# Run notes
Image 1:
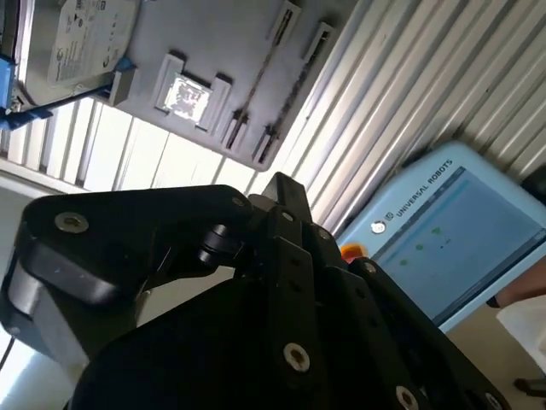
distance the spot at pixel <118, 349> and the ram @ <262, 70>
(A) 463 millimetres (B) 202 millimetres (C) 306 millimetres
(C)
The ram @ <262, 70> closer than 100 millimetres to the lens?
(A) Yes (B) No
(B)
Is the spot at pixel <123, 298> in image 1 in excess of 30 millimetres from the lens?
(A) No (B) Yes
(B)
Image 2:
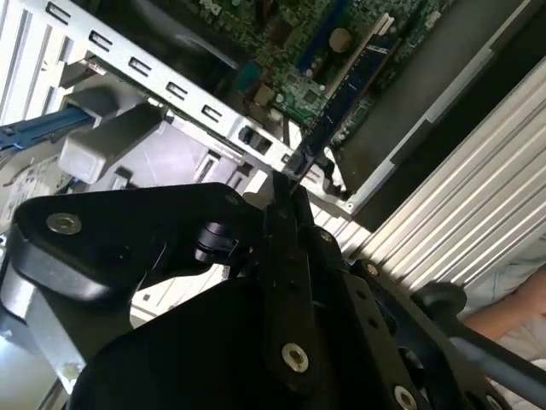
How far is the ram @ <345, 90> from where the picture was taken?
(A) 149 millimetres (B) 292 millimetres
(A)
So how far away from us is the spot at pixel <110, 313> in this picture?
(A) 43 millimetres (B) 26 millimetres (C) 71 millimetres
(C)
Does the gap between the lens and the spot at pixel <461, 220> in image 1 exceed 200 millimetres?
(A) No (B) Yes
(B)
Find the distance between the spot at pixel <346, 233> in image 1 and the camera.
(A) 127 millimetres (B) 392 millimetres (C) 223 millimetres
(B)
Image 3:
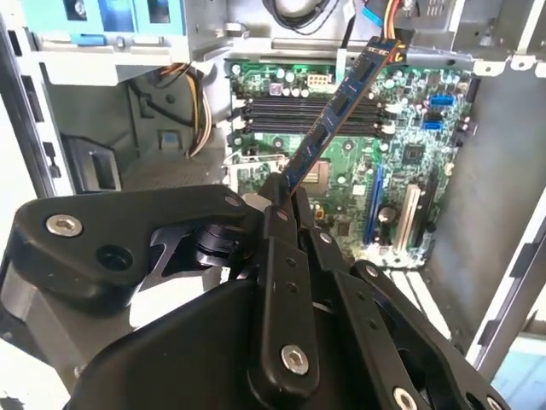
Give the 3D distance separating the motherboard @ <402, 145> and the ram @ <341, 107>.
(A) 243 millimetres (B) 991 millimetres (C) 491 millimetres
(A)
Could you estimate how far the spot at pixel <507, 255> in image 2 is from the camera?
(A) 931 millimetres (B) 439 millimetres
(B)
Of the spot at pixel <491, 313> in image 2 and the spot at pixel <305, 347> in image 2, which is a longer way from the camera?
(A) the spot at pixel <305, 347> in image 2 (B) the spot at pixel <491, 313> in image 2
(B)
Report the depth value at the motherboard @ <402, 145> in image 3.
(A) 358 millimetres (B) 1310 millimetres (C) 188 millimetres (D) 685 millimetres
(A)
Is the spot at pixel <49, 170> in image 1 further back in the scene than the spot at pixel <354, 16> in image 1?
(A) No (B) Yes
(B)
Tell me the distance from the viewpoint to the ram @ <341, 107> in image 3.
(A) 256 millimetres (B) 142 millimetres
(B)
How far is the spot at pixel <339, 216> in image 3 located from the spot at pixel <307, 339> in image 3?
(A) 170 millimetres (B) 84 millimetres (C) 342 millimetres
(C)
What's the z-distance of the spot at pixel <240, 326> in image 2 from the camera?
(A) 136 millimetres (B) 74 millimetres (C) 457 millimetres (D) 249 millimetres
(B)
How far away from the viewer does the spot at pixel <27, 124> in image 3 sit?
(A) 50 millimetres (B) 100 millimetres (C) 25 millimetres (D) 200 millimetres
(D)
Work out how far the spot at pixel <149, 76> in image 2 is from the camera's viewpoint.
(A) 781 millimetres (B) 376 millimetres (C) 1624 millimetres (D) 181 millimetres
(D)
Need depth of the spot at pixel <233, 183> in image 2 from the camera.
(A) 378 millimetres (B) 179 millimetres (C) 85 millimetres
(A)
